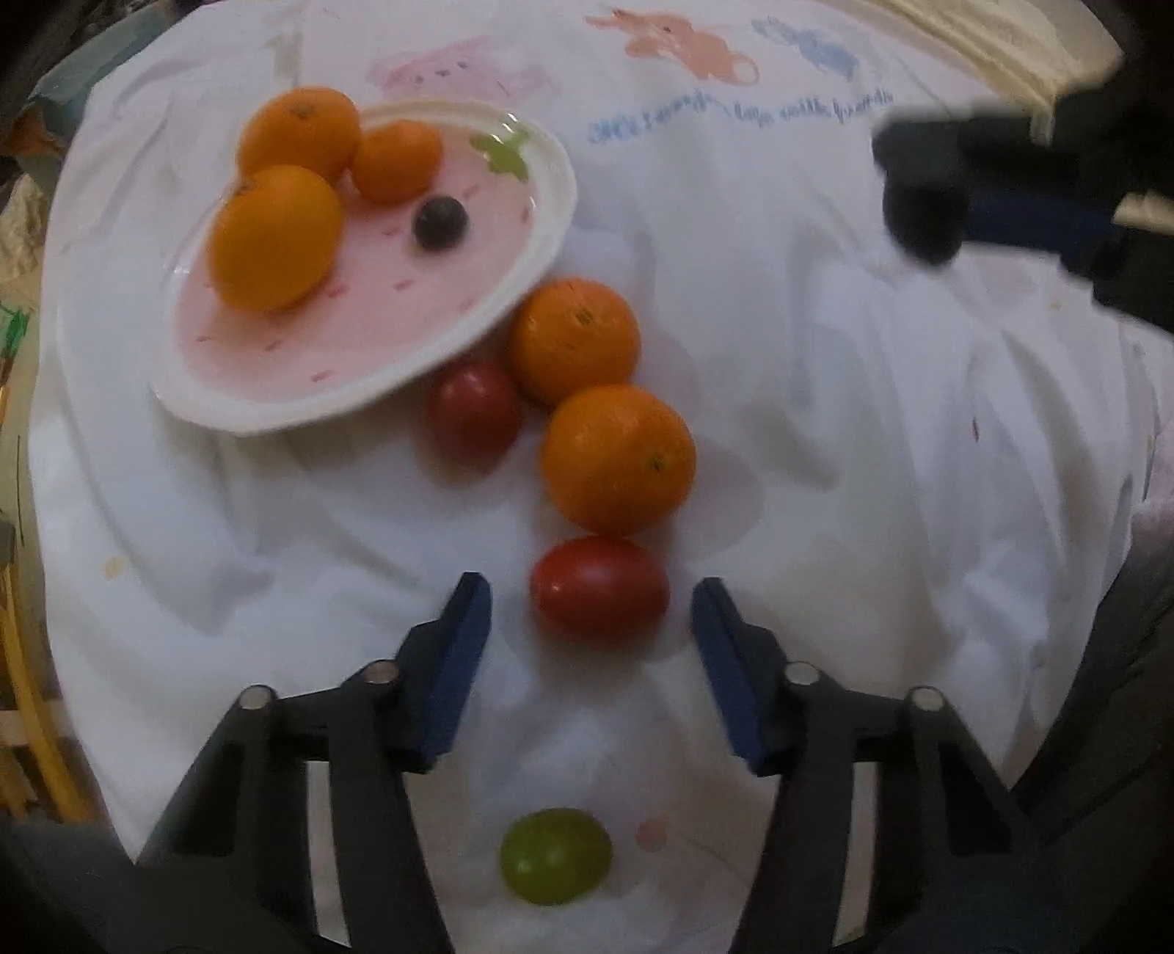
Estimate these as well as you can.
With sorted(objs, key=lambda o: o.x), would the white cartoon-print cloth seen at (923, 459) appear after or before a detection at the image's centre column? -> After
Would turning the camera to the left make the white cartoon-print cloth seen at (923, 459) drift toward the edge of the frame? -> Yes
